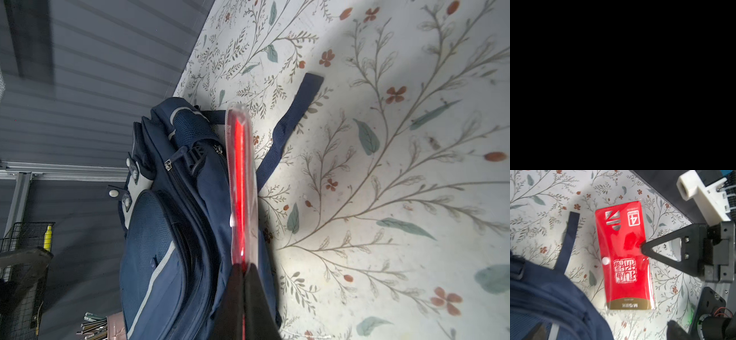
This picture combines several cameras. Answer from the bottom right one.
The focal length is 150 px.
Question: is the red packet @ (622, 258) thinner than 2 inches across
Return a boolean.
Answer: False

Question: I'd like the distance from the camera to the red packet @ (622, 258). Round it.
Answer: 0.24 metres

